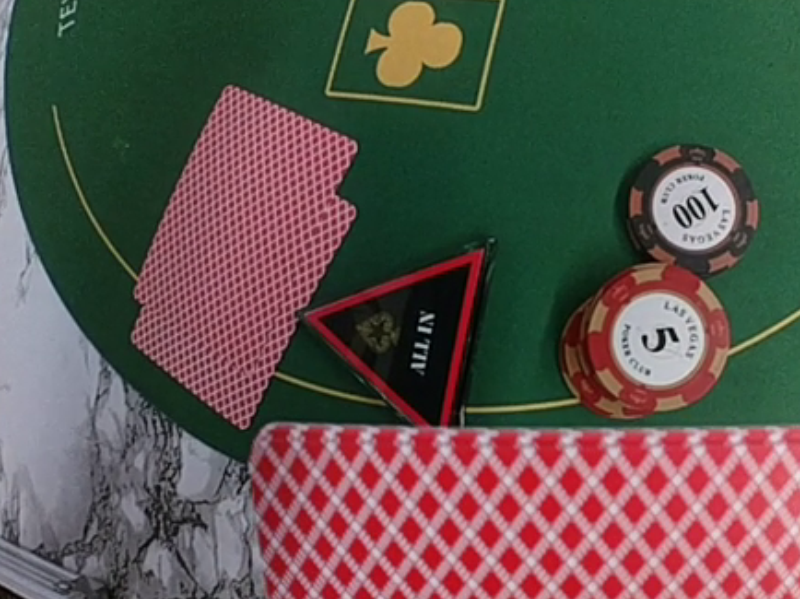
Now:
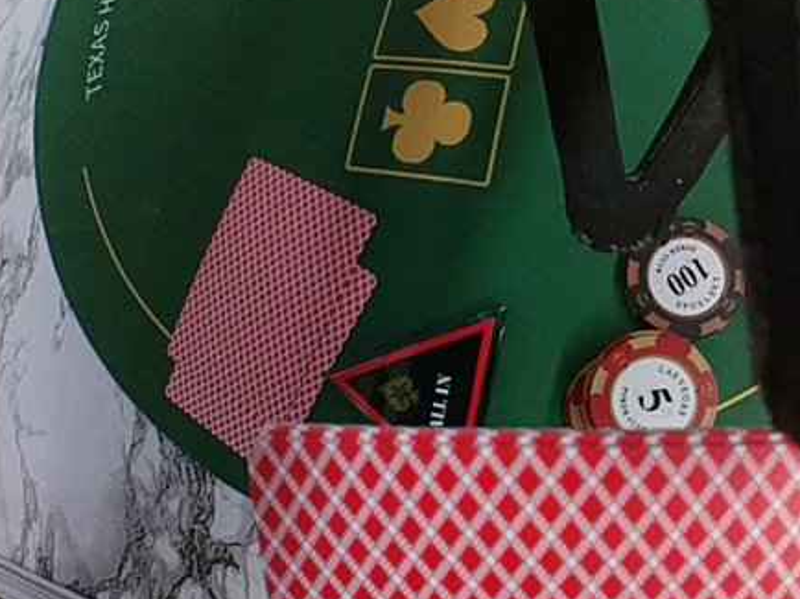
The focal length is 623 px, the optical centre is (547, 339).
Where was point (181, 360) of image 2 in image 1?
[148, 303]
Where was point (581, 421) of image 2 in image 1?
[577, 363]
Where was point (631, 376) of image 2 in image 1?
[633, 313]
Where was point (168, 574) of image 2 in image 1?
[134, 535]
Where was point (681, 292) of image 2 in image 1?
[688, 224]
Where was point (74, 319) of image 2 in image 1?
[40, 265]
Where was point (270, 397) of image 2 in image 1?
[239, 340]
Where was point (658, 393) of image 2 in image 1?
[664, 332]
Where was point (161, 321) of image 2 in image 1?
[128, 263]
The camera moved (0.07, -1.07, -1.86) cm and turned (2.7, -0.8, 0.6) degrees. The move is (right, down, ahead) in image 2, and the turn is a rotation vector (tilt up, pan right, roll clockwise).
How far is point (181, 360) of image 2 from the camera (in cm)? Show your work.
In image 1: (148, 303)
Lens distortion: too large to triangulate
Depth ≈ 22.3 cm
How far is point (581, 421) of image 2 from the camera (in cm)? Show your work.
In image 1: (577, 363)
Lens distortion: small
Corrected for the turn = (577, 363) rotated by (-2.7, 0.8, -0.6) degrees = (586, 392)
Parallax in y = 392 - 421 = -29 px
Pixels from centre = 392 - 339 = 53 px
Depth = (focal length × move down - pixels from centre × move ahead) / parallax = (623 × (-1.07) - 53 × (-1.86)) / (-29) = (-666.61 - (-98.58)) / (-29) = -568.03 / (-29) = 19.6 cm
